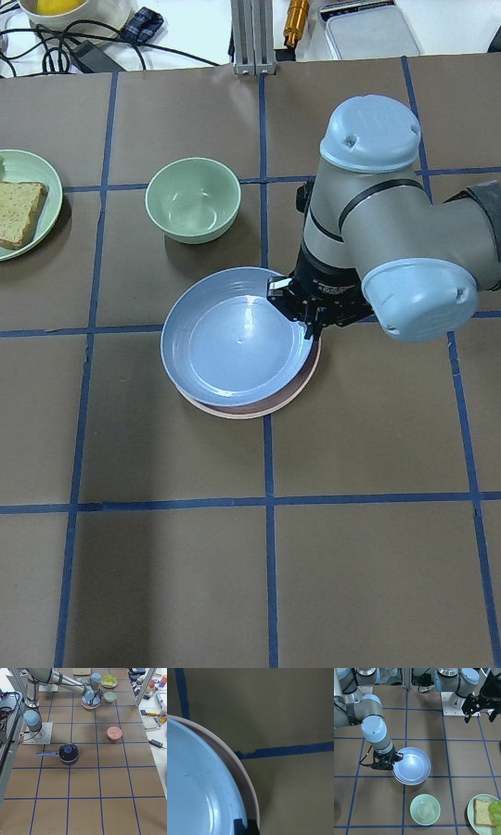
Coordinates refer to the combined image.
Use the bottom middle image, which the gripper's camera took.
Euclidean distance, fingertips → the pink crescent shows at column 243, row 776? 5.7 cm
